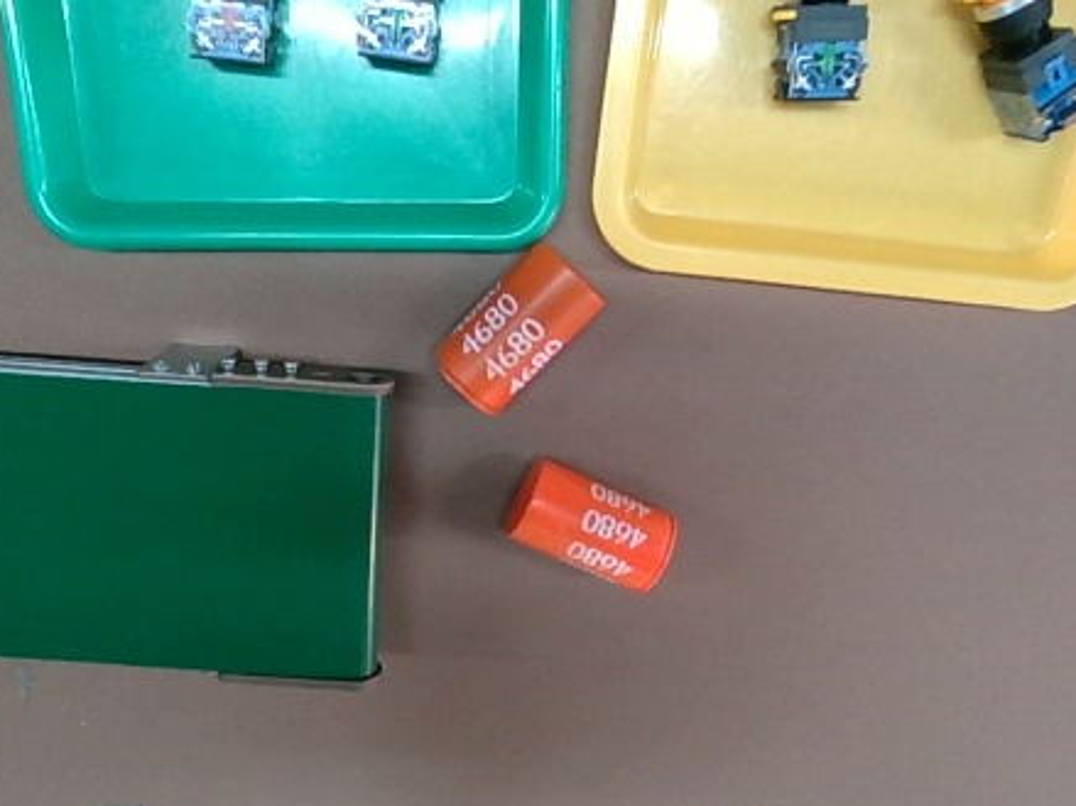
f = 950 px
Planning a pinch grasp on the orange cylinder at (577, 520): how wide is it? Round it.
0.05 metres

wondering how long the orange cylinder at (577, 520) is
Round it.
0.09 metres

